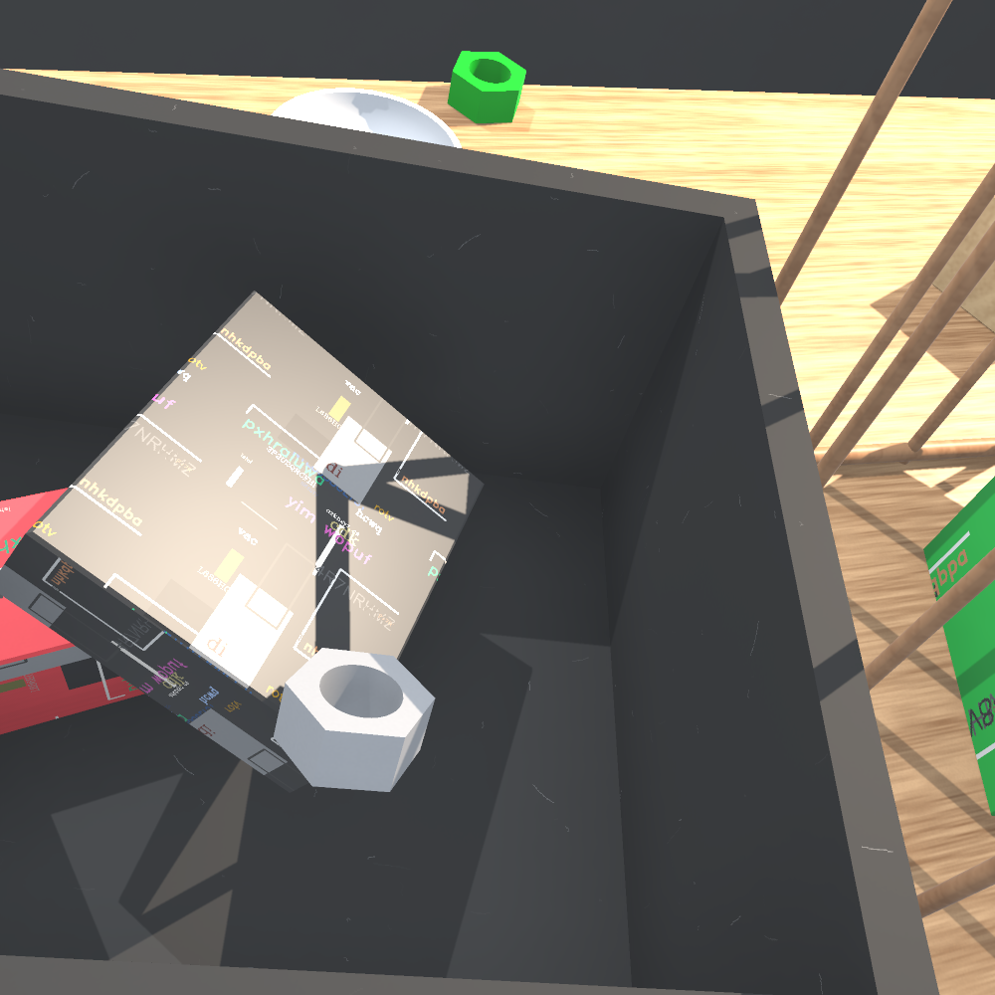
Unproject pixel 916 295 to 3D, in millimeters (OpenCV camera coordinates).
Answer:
(128, -62, 301)

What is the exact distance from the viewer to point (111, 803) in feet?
0.826

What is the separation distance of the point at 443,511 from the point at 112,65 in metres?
0.585

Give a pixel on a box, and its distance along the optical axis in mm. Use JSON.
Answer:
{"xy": [246, 533], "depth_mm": 215}

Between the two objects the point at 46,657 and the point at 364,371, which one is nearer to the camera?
the point at 46,657

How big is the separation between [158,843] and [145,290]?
0.147 meters

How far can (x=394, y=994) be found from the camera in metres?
0.132

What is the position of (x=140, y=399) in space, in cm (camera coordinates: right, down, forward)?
(-11.2, -3.1, 30.9)

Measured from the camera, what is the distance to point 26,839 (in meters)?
0.243

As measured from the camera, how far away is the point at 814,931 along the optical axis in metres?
0.164

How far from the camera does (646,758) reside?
260 mm

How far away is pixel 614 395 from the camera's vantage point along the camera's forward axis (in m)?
0.305

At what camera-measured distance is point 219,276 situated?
0.269 m

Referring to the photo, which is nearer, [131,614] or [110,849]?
[131,614]

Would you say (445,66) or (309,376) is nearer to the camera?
(309,376)

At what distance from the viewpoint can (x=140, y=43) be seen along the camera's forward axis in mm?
678

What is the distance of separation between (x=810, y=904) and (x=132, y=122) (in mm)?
219

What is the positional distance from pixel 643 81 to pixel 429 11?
0.631ft
